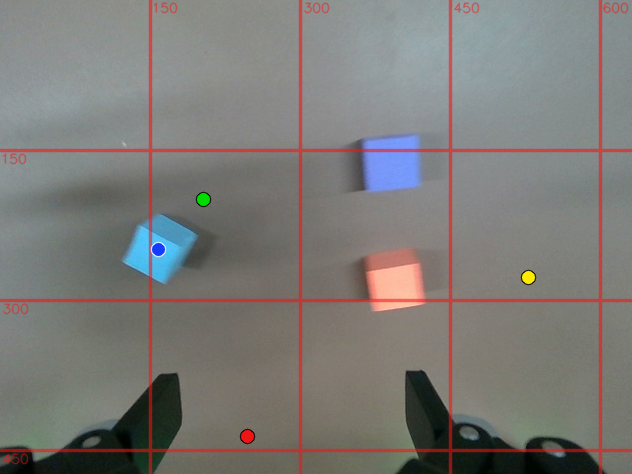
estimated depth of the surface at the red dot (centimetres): 67.9
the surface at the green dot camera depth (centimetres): 53.9
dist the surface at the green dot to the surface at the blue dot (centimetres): 9.4
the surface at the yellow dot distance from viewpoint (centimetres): 54.7
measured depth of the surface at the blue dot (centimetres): 49.4
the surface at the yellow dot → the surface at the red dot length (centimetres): 54.0
